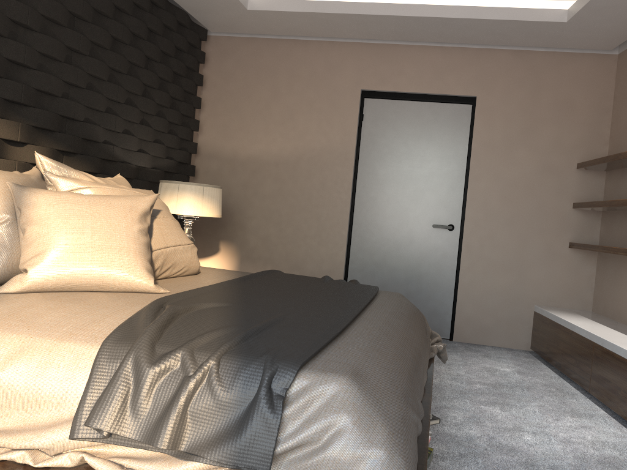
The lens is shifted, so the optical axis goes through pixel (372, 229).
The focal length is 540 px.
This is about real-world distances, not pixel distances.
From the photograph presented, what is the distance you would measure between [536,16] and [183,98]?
2.86 metres

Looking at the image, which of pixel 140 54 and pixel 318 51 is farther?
pixel 318 51

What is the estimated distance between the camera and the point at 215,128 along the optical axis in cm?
490

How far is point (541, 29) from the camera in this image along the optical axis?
4007 mm

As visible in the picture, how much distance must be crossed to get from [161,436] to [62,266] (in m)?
0.82

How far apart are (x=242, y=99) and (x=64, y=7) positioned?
1922 mm

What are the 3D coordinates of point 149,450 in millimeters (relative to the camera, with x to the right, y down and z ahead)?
(-559, 551, 1345)

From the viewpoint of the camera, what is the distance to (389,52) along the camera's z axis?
4.67m

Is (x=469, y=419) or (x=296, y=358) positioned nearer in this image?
(x=296, y=358)

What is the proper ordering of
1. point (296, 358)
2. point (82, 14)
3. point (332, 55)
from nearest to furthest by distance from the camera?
point (296, 358)
point (82, 14)
point (332, 55)

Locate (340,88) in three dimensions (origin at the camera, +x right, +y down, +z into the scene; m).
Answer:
(-0.28, -1.24, 4.73)

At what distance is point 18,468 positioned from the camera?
4.44 ft

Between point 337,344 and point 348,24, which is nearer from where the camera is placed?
point 337,344

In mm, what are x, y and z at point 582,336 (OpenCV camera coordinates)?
(1377, 700, 3536)

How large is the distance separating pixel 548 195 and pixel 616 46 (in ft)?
4.14

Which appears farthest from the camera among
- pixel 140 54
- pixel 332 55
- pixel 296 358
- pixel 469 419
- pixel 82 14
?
pixel 332 55

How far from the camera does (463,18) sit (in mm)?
3952

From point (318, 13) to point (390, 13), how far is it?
1.84 feet

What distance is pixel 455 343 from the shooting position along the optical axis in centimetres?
451

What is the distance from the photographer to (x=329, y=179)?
475cm

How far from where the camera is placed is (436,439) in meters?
2.45

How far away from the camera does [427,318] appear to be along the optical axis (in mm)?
4679

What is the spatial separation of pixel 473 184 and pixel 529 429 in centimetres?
234
